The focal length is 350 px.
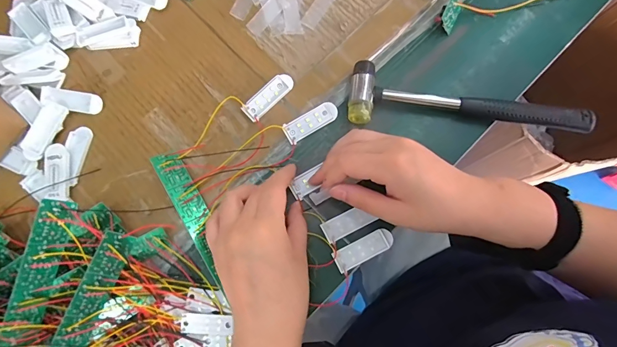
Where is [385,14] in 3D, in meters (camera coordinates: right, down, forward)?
(0.083, -0.170, 0.377)

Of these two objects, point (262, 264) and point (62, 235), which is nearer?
point (262, 264)

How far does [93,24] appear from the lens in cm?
35.9

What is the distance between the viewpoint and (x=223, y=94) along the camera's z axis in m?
0.360

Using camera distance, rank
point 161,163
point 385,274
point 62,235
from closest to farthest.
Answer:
point 62,235, point 161,163, point 385,274

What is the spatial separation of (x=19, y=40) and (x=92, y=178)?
0.527ft

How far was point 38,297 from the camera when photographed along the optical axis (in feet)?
0.912

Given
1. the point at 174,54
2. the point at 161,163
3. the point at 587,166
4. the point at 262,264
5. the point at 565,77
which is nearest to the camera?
the point at 262,264

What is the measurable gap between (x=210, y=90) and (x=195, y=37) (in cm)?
6.2

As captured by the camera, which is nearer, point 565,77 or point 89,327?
point 89,327

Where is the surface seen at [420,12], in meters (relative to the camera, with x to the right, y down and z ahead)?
(0.120, -0.173, 0.377)

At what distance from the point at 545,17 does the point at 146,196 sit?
45.6cm

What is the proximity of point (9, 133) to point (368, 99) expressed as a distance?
0.341m

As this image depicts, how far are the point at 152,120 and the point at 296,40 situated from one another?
169mm

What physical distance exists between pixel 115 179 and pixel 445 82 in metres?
0.345

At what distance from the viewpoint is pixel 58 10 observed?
0.355 metres

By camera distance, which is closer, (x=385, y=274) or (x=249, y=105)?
(x=249, y=105)

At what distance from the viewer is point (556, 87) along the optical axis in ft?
2.680

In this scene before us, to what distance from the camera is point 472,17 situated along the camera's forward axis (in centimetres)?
37.7

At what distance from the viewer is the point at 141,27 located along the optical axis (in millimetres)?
370

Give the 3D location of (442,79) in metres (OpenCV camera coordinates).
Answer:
(0.140, -0.098, 0.366)

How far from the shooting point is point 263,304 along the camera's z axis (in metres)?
0.254

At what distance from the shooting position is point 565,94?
81.2 centimetres
